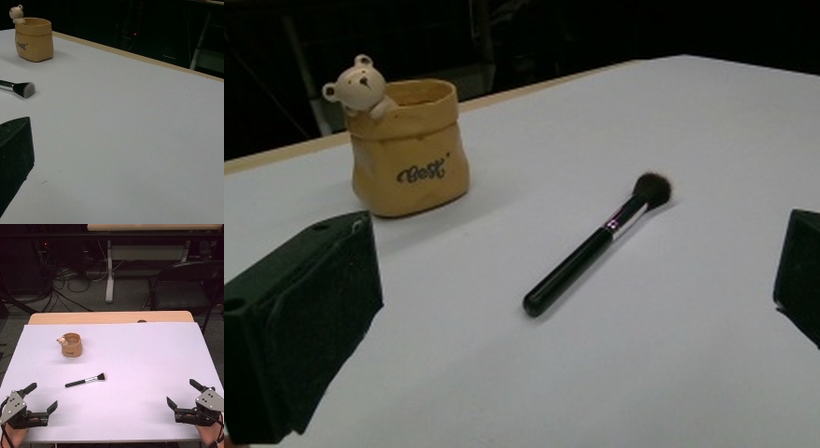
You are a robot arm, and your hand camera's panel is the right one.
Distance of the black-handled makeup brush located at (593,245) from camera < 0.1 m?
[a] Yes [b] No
b
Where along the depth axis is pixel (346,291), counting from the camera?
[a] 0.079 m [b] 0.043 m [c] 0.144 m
a
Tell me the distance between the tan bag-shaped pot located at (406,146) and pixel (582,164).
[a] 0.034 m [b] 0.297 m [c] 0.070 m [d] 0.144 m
d
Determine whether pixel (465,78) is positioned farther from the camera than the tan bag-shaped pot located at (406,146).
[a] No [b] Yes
b
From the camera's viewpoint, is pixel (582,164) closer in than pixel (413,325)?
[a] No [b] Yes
a
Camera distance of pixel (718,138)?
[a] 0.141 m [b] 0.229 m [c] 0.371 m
c
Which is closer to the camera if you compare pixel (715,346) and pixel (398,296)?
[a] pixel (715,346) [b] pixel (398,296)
a
